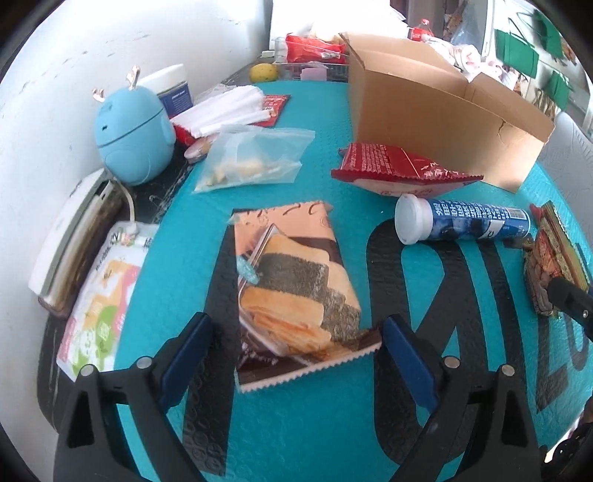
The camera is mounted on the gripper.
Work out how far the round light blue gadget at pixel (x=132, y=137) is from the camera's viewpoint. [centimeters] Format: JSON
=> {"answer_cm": 14.9}
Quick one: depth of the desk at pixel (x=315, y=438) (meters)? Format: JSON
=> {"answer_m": 0.082}
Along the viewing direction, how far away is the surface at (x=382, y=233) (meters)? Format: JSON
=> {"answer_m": 0.150}
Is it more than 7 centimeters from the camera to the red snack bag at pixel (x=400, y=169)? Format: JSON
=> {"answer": true}
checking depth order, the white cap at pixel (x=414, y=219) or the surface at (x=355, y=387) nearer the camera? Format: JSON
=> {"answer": "surface at (x=355, y=387)"}
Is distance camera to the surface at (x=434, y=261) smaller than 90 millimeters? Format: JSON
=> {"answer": false}
